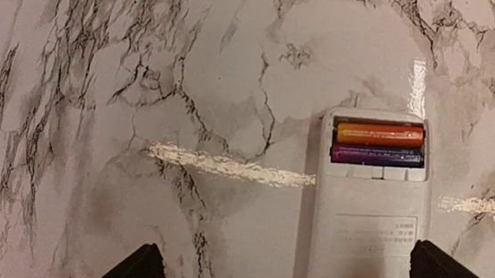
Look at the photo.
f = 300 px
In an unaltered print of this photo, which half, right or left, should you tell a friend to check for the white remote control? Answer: right
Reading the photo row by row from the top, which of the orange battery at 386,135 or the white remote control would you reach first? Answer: the orange battery
